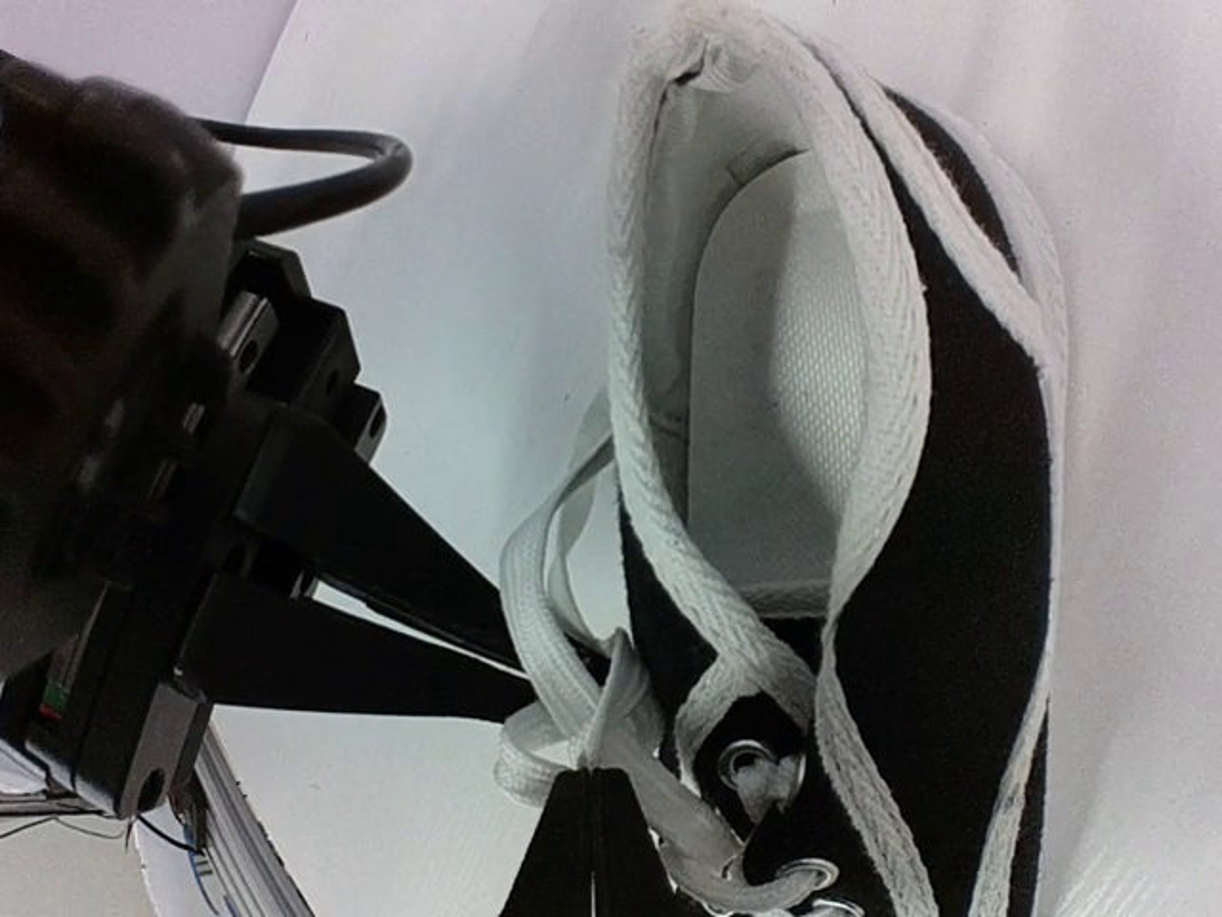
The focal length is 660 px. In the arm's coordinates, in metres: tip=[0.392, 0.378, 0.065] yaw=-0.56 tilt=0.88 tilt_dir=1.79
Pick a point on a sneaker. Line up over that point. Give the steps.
Sneaker: pixel (837, 373)
Where the gripper would land: (777, 702)
Gap right in the image: about 0.029 m
Gap up in the image: about 0.069 m
Image right, in the arm's axes = (cos(yaw), sin(yaw)) = (cos(-0.56), sin(-0.56)) = (0.847, -0.531)
Image up, in the arm's axes = (-sin(yaw), cos(yaw)) = (0.531, 0.847)
Move = gap right * image right + gap up * image up = 0.029 * (0.847, -0.531) + 0.069 * (0.531, 0.847) = (0.061, 0.043) m
Goal = tip + move = (0.392, 0.378) + (0.061, 0.043) = (0.453, 0.421) m
Distance to move = sqrt(0.061^2 + 0.043^2) = 0.075 m
Lined up already (within 0.02 m)? 0.075 >= 0.02, so no
